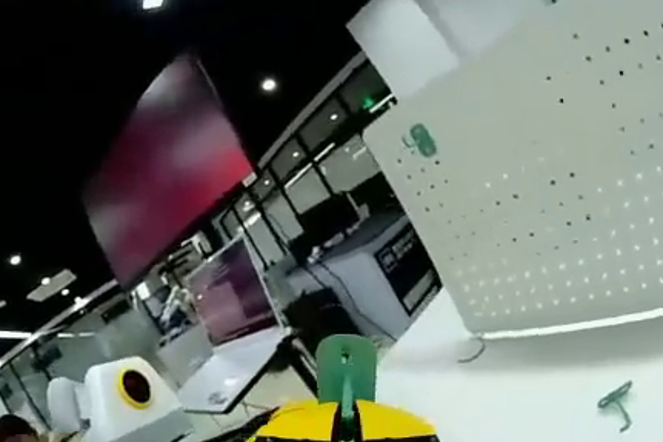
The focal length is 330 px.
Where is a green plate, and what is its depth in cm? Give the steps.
Location: (346, 368)
Endpoints: (317, 378), (376, 378)
Size in pixels = 376 − 317 = 59 px
Actual size ≈ 2.5 cm
Depth = focal length × actual size ÷ size in pixels = 330 × 2.5 ÷ 59 = 14.0 cm
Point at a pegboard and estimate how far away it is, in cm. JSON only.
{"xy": [620, 164], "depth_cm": 23.8}
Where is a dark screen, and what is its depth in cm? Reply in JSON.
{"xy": [165, 187], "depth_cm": 62.5}
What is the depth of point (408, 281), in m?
2.473
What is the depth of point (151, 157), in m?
0.616
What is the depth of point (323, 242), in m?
3.076
